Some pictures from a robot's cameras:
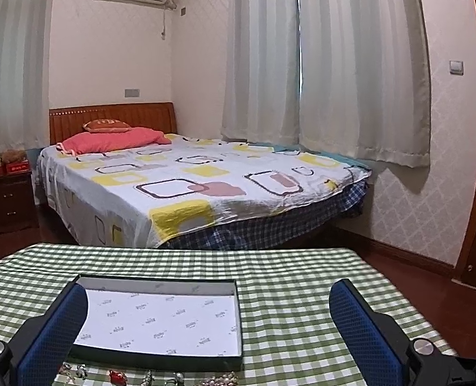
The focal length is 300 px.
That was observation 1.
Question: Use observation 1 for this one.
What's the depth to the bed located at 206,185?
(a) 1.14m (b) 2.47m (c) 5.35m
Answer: (a)

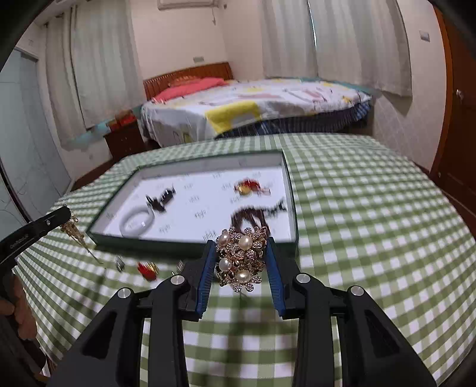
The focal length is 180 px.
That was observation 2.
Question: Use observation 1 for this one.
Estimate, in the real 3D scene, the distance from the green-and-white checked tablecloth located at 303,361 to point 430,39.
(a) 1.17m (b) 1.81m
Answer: (b)

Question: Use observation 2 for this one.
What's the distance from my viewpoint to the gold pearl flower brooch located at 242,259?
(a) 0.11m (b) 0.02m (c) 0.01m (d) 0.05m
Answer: (a)

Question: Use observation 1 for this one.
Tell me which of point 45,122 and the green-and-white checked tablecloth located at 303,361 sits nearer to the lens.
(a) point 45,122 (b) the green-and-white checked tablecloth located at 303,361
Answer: (b)

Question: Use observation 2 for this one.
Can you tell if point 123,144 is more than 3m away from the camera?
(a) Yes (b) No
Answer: (b)

